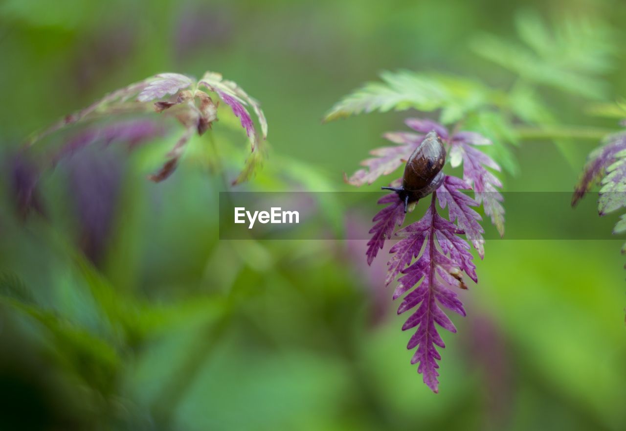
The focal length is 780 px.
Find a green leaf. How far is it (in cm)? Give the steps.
Location: (415, 95)
Opposite edges: (330, 109), (493, 93)
Span in pixels = √((493 − 330)² + (109 − 93)²) = 164 px
Actual span ≈ 3.8 cm
Distance from the camera = focal length × actual span / span in pixels = 780 × 3.8 / 164 = 18.1 cm
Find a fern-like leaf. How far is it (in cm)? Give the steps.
Location: (431, 283)
Opposite edges: (429, 387), (447, 178)
Span in pixels = √((447 − 429)² + (387 − 178)²) = 210 px
Actual span ≈ 3.9 cm
Distance from the camera = focal length × actual span / span in pixels = 780 × 3.9 / 210 = 14.5 cm
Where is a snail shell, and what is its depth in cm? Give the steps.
Location: (422, 170)
Opposite edges: (404, 211), (438, 137)
Span in pixels = √((438 − 404)² + (211 − 137)²) = 81 px
Actual span ≈ 1.6 cm
Distance from the camera = focal length × actual span / span in pixels = 780 × 1.6 / 81 = 15.4 cm
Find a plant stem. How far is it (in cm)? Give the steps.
Location: (562, 132)
Opposite edges: (514, 131), (616, 131)
Span in pixels = 616 − 514 = 102 px
Actual span ≈ 2.4 cm
Distance from the camera = focal length × actual span / span in pixels = 780 × 2.4 / 102 = 18.4 cm
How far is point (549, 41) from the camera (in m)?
0.249
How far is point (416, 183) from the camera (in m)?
0.149
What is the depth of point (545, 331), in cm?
26.9
